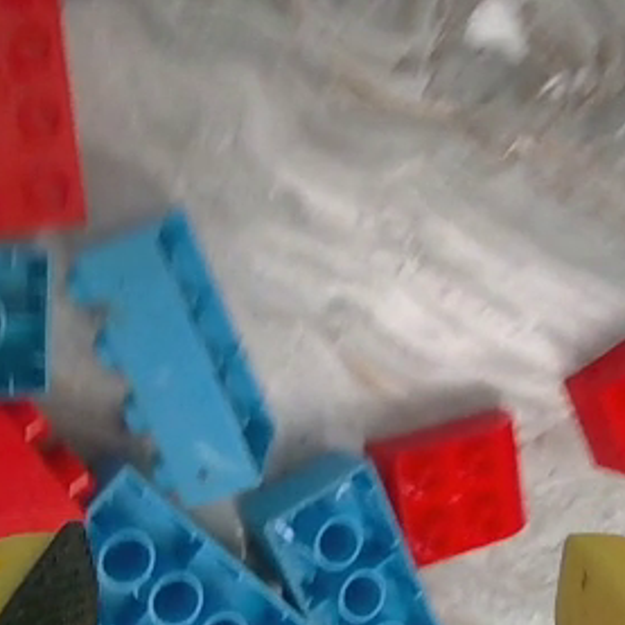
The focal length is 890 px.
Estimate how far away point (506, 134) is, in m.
0.269
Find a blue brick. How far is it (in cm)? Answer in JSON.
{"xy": [188, 610], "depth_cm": 20.7}
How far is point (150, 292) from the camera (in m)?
0.192
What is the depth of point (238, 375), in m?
0.217
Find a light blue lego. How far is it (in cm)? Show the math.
Location: (323, 524)
Endpoints: (306, 612), (412, 558)
Apparent size = sqrt((412 - 306)^2 + (612 - 558)^2) = 119 px
True size: about 3.0 cm
Distance from the camera = focal length * true size / apparent size = 890 * 3.0 / 119 = 22.4 cm
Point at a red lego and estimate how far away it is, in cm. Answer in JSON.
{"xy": [3, 145], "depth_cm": 19.3}
